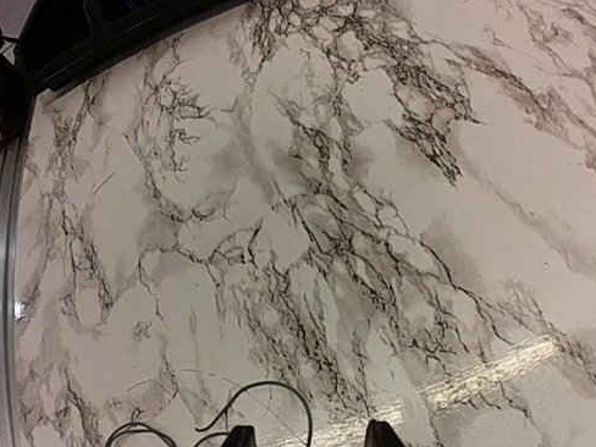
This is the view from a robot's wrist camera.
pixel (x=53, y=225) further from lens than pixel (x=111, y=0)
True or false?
False.
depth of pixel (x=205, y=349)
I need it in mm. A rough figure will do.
259 millimeters.
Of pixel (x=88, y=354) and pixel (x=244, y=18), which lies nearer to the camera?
Pixel (x=88, y=354).
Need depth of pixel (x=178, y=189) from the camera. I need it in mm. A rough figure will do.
323 millimeters.
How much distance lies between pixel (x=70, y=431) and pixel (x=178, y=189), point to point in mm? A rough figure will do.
207 millimeters.
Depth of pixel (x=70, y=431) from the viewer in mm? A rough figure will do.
257 millimeters.
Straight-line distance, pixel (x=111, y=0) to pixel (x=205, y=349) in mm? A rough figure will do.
418 millimeters.
